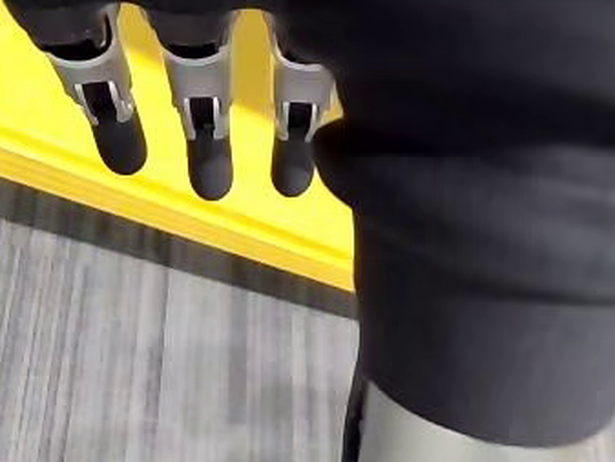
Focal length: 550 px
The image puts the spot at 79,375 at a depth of 62 centimeters.
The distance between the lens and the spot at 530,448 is 7 centimeters.
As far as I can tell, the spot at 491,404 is 7 centimeters from the camera.
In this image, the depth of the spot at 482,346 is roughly 6 centimeters.
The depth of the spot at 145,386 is 66 centimeters.
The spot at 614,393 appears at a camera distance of 7 centimeters.
